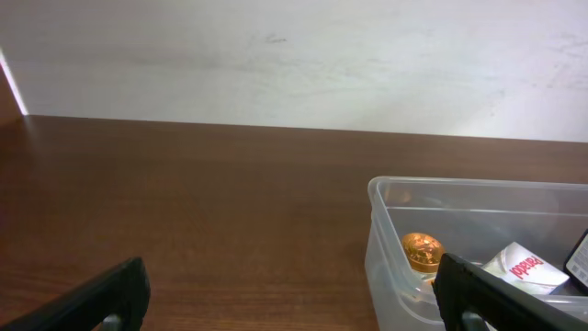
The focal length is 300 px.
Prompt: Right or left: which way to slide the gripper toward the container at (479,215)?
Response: right

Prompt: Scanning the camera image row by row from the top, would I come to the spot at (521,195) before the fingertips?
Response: yes

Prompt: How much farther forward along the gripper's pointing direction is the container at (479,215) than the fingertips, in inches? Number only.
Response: 6.6

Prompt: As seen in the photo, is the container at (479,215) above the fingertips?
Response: yes

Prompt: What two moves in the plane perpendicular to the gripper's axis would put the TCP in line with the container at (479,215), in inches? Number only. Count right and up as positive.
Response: 7.1, -3.9

